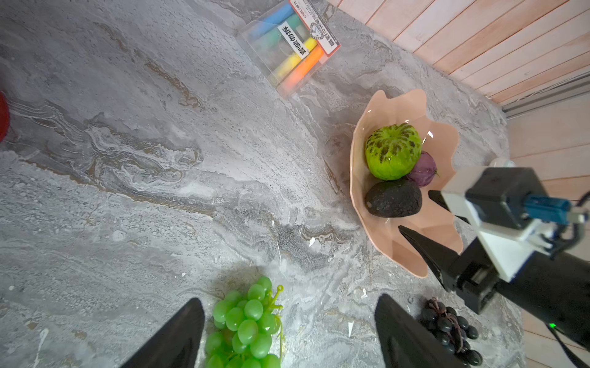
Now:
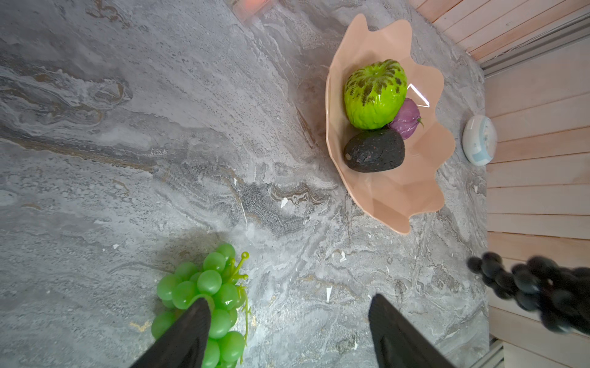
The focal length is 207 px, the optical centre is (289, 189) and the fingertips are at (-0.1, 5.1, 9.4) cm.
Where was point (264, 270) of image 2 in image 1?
[293, 302]
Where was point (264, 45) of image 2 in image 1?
[299, 112]
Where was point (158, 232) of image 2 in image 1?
[214, 264]
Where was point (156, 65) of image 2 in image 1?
[220, 135]
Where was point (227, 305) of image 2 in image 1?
[266, 331]
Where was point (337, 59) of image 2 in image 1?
[360, 124]
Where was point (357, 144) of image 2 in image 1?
[377, 195]
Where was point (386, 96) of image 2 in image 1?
[401, 156]
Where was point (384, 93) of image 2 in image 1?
[399, 154]
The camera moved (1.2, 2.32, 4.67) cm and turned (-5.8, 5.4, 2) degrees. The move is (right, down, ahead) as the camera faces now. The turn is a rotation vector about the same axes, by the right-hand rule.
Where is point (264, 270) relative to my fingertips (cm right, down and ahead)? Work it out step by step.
Same point in image 1: (293, 302)
Lens distortion: small
Corrected for the turn = (293, 302) rotated by (5.8, -5.4, -2) degrees = (277, 276)
Shift in x = 277 − 264 = 13 px
Pixels from centre = 277 − 289 = -12 px
Depth = (focal length × move right − pixels from centre × move ahead) ÷ shift = (207 × 1.2 − (-12) × 4.67) ÷ 13 = (248.4 − (-56.04)) ÷ 13 = 304.44 ÷ 13 = 23.4 cm
Right of the camera ≈ -2.8 cm
Down from the camera ≈ 8.6 cm
From the fingertips = (right, down, depth) − fingertips = (-2.8, 8.6, 23.4) − (-0.1, 5.1, 9.4) = (-2.7, 3.5, 14.0) cm
Is that point where the fingertips would close? no
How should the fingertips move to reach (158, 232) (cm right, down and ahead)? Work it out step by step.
Same point in image 1: (214, 264)
Lens distortion: small
Corrected for the turn = (214, 264) rotated by (5.8, -5.4, -2) degrees = (196, 246)
Shift in x = 196 − 158 = 38 px
Pixels from centre = 196 − 289 = -93 px
Depth = (focal length × move right − pixels from centre × move ahead) ÷ shift = (207 × 1.2 − (-93) × 4.67) ÷ 38 = (248.4 − (-434.31)) ÷ 38 = 682.71 ÷ 38 = 18.0 cm
Right of the camera ≈ -11.4 cm
Down from the camera ≈ 3.5 cm
From the fingertips = (right, down, depth) − fingertips = (-11.4, 3.5, 18.0) − (-0.1, 5.1, 9.4) = (-11.3, -1.6, 8.6) cm
Is that point where the fingertips would close? no
